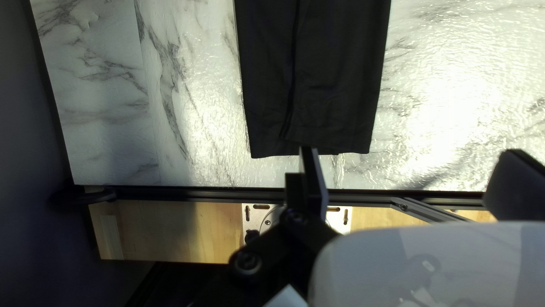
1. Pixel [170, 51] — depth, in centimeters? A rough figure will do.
The depth is 46 centimeters.
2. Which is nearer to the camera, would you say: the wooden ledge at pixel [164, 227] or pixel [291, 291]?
Going with pixel [291, 291].
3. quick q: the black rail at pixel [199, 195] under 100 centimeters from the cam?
Yes
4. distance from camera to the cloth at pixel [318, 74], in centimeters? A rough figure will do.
The camera is 45 centimeters from the cloth at pixel [318, 74].
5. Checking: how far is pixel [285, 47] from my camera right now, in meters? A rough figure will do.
0.44 meters, roughly.
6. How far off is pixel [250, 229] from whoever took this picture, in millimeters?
553 millimeters.
